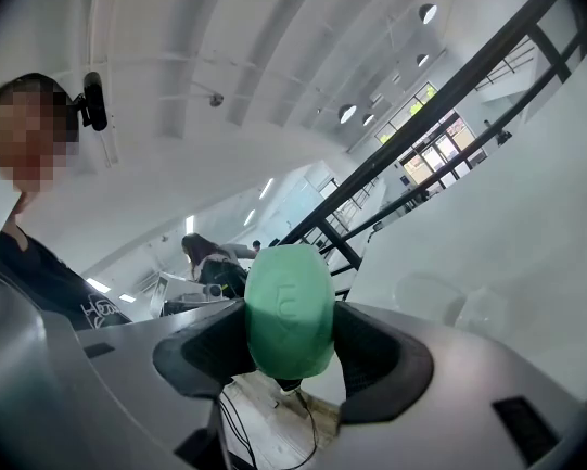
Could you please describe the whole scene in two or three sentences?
The view is tilted and shows a large, bright interior with a white ceiling, hanging lights and a dark railing running diagonally. In the foreground, a gripper holds a pale green, rounded object. A person in a dark top is at the left, and someone with long hair is further back.
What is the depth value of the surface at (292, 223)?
Along the camera's viewing axis, the surface at (292, 223) is 6.78 metres out.
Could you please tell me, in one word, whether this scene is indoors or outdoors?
Indoors
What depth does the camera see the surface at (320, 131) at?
The surface at (320, 131) has a depth from the camera of 5.80 metres.
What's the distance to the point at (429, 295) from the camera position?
Relative to the camera, the point at (429, 295) sits at a depth of 0.24 metres.
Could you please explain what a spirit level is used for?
A spirit level is used to check whether a surface is perfectly horizontal or vertical.
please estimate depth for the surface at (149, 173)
The surface at (149, 173) is at a depth of 1.93 metres.
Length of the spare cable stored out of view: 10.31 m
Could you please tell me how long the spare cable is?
It is 10.31 m.
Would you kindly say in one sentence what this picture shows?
A gripper's dark jaws hold a rounded green object in a bright, white-walled room with people and a dark railing in view.
